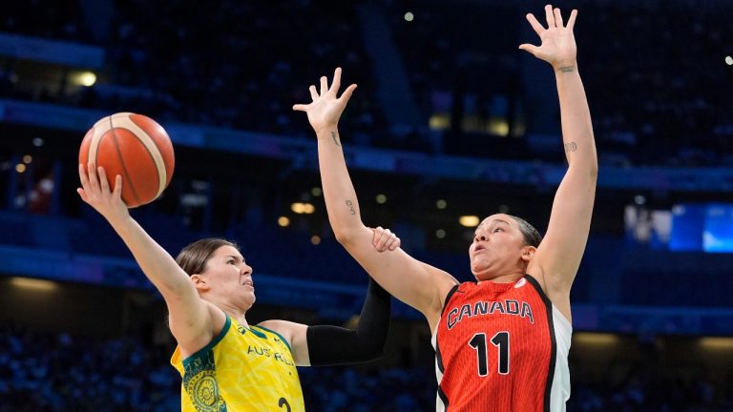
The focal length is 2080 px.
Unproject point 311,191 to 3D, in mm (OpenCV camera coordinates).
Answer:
(-1559, -420, 59062)

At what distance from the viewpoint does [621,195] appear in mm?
57094

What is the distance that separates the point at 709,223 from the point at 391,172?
10.7 meters

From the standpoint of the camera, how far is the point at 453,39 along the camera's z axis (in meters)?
68.4

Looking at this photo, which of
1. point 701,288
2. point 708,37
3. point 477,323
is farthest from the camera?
point 708,37

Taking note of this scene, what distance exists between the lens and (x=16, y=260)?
47.1 meters

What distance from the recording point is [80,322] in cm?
5362

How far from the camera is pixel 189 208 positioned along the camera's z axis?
182 feet

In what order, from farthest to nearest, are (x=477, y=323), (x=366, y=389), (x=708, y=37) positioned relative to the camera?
(x=708, y=37)
(x=366, y=389)
(x=477, y=323)

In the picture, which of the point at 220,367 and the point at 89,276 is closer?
the point at 220,367

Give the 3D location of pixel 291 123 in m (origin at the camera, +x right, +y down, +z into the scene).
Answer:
(-1.96, -2.16, 54.41)

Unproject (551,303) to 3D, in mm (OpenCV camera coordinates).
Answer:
(723, 383, 8141)

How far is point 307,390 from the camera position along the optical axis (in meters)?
43.1

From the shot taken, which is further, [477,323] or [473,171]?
[473,171]

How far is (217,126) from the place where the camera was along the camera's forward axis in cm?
5184

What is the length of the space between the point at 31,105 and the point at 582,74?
20233mm

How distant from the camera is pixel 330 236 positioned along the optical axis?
5816 centimetres

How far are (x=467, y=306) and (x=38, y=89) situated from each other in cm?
4786

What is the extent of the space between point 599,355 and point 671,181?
237 inches

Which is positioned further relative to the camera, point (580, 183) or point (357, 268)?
point (357, 268)

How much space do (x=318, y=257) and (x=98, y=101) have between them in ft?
22.6

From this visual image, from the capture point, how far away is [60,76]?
57.7 meters

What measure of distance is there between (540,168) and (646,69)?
1169 centimetres
